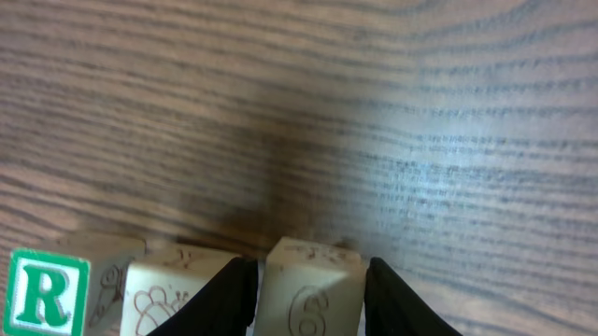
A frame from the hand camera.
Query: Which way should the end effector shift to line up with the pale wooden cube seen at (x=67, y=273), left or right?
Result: left
